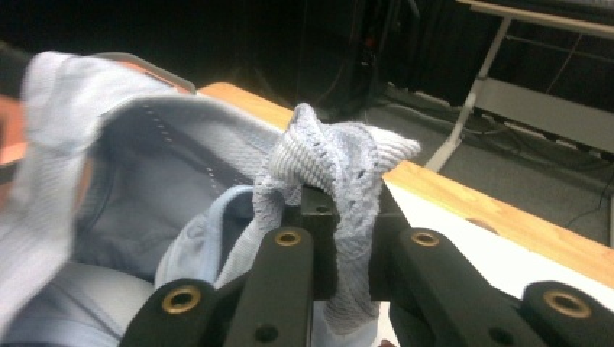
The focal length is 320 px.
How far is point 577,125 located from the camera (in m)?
1.342

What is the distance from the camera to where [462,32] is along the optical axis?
1.733 m

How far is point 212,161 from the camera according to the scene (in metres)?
0.167

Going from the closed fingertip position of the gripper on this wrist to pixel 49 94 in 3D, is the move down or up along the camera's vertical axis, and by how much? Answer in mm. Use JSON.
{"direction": "up", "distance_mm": 41}

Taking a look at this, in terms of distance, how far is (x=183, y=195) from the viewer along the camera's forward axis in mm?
180

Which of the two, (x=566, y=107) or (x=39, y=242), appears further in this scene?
(x=566, y=107)

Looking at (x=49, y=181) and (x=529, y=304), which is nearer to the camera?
(x=529, y=304)

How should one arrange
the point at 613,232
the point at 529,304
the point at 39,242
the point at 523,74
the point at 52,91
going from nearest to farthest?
the point at 529,304 < the point at 39,242 < the point at 52,91 < the point at 613,232 < the point at 523,74

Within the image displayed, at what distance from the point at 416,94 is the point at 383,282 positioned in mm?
2222

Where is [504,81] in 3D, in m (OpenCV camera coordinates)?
(0.916, -0.424, 1.445)

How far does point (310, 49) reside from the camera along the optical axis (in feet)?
5.015

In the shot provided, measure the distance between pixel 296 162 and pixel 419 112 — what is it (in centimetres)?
204.3

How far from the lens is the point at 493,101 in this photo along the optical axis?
1.479 m

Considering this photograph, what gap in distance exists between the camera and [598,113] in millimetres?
1282

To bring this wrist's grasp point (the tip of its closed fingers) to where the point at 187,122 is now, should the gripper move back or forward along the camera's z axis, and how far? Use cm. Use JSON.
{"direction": "forward", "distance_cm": 4.0}

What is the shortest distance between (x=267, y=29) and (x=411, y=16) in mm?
769

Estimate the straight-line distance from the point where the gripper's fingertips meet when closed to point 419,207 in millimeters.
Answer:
308

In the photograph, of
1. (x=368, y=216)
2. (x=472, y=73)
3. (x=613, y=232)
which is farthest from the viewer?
(x=472, y=73)

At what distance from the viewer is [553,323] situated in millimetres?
51

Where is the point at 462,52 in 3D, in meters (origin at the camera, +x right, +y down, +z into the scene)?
(0.890, -0.688, 1.784)

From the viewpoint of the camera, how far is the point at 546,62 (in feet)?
4.617

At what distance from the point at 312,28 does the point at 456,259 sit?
1.561m

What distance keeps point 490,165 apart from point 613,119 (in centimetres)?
47.7

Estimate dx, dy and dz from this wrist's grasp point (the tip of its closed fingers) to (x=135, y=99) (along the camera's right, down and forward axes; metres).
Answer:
(-0.081, -0.038, 0.019)

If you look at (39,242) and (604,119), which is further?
(604,119)

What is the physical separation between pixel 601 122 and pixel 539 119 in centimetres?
20.7

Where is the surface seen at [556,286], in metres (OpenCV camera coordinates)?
(0.047, 0.021, 0.058)
